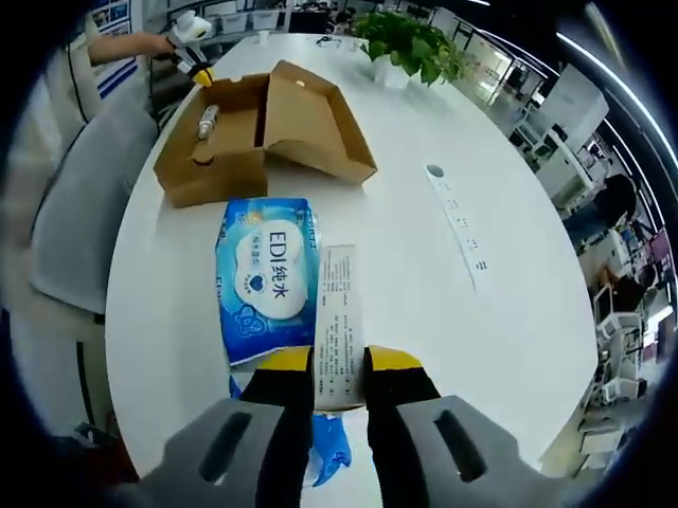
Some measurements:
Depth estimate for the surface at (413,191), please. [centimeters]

36.3 cm

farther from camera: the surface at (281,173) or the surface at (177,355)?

the surface at (281,173)

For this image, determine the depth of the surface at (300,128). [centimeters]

30.2 cm

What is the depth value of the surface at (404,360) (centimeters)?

9.0 cm

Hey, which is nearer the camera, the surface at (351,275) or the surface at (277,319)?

the surface at (351,275)

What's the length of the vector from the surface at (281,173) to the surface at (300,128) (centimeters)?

7.7 cm

